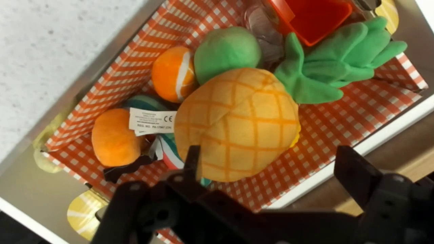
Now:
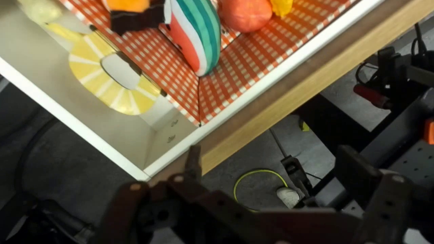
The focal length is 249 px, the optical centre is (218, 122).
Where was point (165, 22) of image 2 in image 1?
[158, 159]
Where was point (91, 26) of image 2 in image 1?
[86, 184]
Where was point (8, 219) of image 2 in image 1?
out of view
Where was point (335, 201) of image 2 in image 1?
out of view
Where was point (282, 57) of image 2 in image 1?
[266, 204]
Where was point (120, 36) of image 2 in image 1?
[115, 183]
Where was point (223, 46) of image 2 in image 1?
hidden
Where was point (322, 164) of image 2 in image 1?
hidden
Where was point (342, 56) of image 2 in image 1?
hidden
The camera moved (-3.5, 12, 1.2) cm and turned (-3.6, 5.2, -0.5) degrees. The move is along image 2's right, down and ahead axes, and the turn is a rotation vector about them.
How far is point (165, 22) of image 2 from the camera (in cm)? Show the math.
In image 1: (158, 159)
Lens distortion: small
Corrected for the turn = (158, 159) rotated by (3.6, -5.2, 0.5) degrees = (134, 143)
Parallax in y = 143 - 22 = 121 px
Pixels from centre = 143 - 122 = 21 px
Depth = (focal length * move down - pixels from centre * move ahead) / parallax = (249 * 12 - 21 * 1.2) / 121 = (2988 - 25.2) / 121 = 2962.8 / 121 = 24.5 cm
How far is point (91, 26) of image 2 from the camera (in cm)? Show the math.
In image 1: (86, 184)
Lens distortion: small
Corrected for the turn = (86, 184) rotated by (3.6, -5.2, 0.5) degrees = (57, 169)
Parallax in y = 169 - 26 = 143 px
Pixels from centre = 169 - 122 = 47 px
Depth = (focal length * move down - pixels from centre * move ahead) / parallax = (249 * 12 - 47 * 1.2) / 143 = (2988 - 56.4) / 143 = 2931.6 / 143 = 20.5 cm
